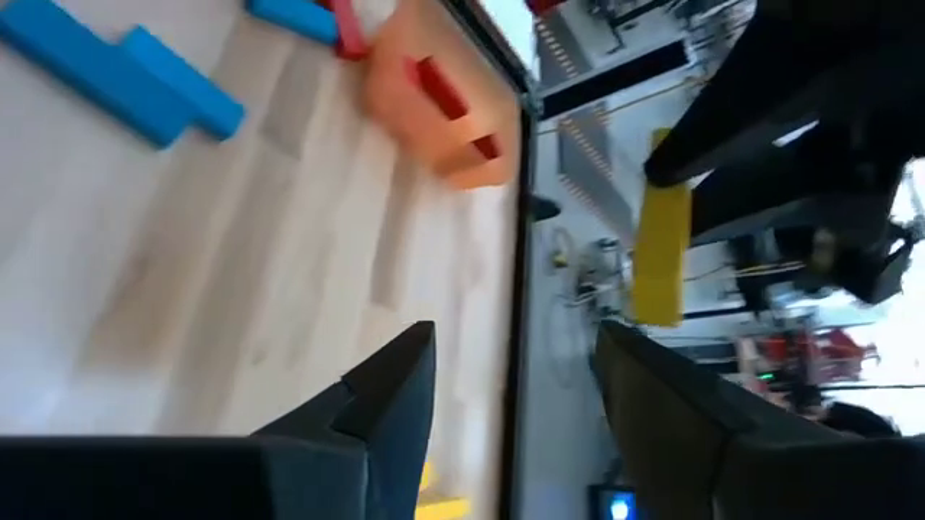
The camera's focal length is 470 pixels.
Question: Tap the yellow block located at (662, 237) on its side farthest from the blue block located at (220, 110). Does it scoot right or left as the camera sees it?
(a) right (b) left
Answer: (b) left

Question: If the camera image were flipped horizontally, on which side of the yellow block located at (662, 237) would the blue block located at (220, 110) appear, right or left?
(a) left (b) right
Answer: (b) right

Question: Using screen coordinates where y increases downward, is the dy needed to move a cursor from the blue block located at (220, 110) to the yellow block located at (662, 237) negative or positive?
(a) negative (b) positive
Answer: (b) positive

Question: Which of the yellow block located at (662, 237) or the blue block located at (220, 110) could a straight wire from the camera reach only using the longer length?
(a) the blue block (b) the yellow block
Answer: (a) the blue block

